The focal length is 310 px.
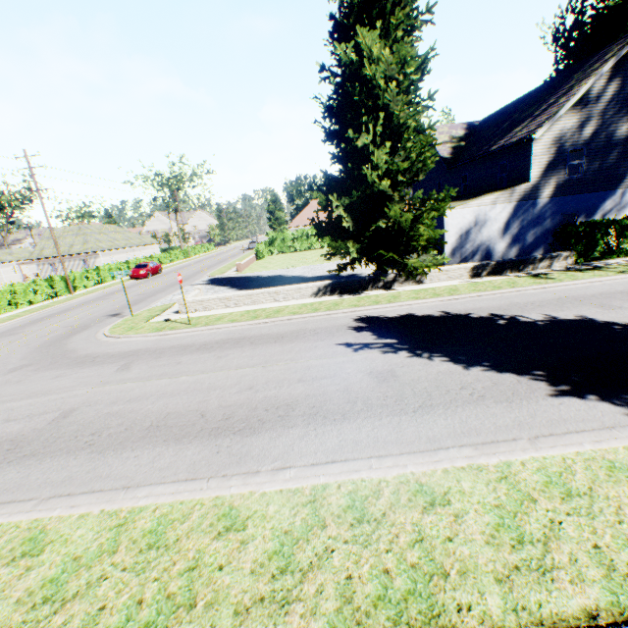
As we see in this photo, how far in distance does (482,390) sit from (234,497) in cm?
524

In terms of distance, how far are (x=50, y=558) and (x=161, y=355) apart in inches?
289

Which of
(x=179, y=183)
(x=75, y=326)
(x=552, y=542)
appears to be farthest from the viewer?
(x=179, y=183)

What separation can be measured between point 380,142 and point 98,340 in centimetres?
1510

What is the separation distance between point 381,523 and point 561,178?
2236 cm

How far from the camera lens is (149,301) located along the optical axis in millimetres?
20844

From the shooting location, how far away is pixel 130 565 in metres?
3.78

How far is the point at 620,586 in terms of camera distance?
3.02 metres

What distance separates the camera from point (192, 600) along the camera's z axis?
3344mm

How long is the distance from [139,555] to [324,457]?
278 cm

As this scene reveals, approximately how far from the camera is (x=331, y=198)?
1358cm

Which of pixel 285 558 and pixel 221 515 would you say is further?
pixel 221 515

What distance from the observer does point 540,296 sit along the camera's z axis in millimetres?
12180

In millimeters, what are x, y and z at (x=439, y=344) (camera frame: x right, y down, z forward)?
(3589, 887, 9008)

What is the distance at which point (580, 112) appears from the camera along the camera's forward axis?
682 inches

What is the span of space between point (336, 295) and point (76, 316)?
630 inches

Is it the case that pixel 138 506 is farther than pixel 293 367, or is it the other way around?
pixel 293 367

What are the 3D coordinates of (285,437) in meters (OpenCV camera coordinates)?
(-0.55, 2.32, 5.91)

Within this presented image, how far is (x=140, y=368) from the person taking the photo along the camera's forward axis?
9.98 meters

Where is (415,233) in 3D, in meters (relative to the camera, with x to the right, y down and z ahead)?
(4.54, -3.62, 14.05)

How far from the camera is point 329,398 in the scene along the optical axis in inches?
275

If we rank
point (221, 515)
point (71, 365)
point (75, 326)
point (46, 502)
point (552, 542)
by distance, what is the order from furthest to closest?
point (75, 326)
point (71, 365)
point (46, 502)
point (221, 515)
point (552, 542)

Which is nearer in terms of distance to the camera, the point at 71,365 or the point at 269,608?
the point at 269,608
